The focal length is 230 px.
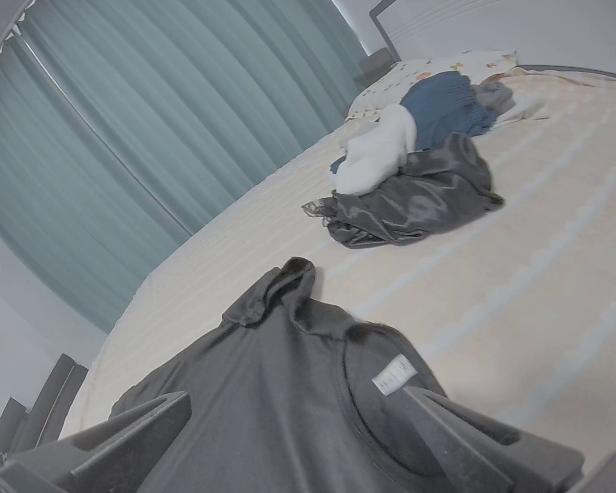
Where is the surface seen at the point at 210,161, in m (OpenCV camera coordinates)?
(-0.626, -0.571, 1.407)

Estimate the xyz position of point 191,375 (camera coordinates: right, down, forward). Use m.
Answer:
(-0.169, 0.185, 0.277)

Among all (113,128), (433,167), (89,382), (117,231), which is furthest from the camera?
(117,231)

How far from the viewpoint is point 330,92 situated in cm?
137.2

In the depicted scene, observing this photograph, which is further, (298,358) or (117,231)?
(117,231)

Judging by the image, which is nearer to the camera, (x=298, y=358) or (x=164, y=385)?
(x=298, y=358)

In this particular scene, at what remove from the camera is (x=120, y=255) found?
60.16 inches

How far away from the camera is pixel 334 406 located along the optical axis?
158mm

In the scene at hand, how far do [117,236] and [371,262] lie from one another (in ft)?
6.444

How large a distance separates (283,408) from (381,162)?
1.048ft

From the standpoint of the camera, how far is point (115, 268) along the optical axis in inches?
61.47

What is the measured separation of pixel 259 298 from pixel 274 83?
1462 millimetres

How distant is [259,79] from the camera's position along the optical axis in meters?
1.250

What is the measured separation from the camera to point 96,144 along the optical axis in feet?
3.772

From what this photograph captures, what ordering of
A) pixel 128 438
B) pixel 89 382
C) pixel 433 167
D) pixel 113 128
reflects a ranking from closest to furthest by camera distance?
pixel 128 438
pixel 433 167
pixel 89 382
pixel 113 128

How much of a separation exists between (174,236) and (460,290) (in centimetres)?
179.2

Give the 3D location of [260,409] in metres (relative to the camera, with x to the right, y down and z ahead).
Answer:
(-0.044, 0.154, 0.183)

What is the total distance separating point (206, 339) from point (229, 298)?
0.312 ft

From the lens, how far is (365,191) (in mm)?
325

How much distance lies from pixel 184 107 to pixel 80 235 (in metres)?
1.332

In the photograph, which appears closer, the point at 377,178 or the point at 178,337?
the point at 377,178

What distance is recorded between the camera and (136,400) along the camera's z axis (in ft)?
0.972

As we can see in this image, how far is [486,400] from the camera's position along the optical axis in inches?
4.28
